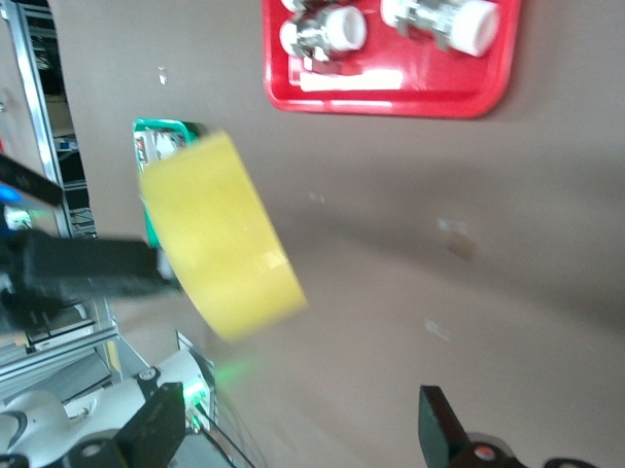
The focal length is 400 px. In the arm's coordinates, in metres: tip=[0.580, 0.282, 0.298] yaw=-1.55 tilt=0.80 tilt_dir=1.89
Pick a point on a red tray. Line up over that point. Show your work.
Red tray: at (402, 76)
Spot straight below the gripper: (542, 236)
Offset right in the picture ≈ -0.160 m
Offset up in the picture ≈ 0.146 m
Picture right, in the arm's axes = (cos(yaw), sin(yaw)) = (cos(-1.55), sin(-1.55)) = (0.021, -1.000)
Picture up, in the arm's axes = (-sin(yaw), cos(yaw)) = (1.000, 0.021)
Move = offset right · picture right + offset up · picture up = -0.160 · (0.021, -1.000) + 0.146 · (1.000, 0.021) = (0.143, 0.163) m
Goal = tip + move = (0.580, 0.282) + (0.143, 0.163) = (0.723, 0.445) m
Length of the move = √(0.143² + 0.163²) = 0.217 m
Lined up to begin with (within 0.02 m)? 0.217 ≥ 0.02, so no
